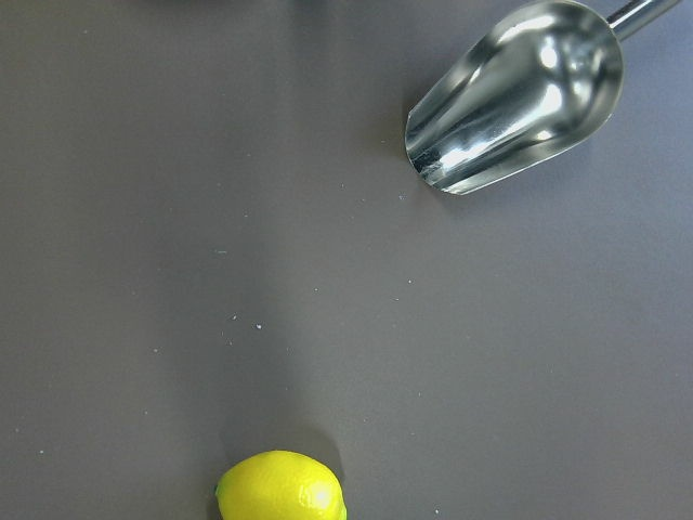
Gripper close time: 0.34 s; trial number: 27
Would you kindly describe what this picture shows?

The picture shows a shiny metal scoop at the upper right and a yellow, lemon-like object at the bottom edge, both on a plain grey surface dotted with small specks.

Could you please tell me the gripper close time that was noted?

The gripper close time was 0.34 s.

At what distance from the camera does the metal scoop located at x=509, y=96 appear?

0.336 metres from the camera.

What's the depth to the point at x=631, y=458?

0.381 metres or so.

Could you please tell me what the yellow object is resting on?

A plain grey surface

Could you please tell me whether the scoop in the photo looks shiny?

Yes, the scoop looks shiny.

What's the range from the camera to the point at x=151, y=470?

Roughly 0.381 metres.

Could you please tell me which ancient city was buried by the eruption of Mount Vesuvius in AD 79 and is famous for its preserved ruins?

Pompeii

